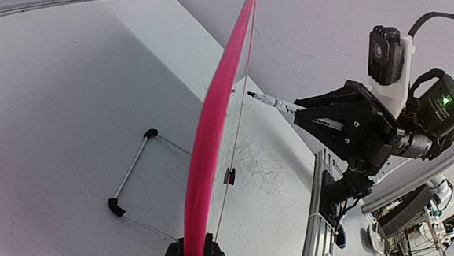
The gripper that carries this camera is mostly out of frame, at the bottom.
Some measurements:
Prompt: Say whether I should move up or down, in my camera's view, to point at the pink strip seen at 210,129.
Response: Up.

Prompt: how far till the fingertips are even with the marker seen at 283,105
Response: 16.5 centimeters.

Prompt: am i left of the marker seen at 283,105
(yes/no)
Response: Yes.

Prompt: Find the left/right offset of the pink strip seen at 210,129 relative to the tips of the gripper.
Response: Right: 0.3 centimeters.

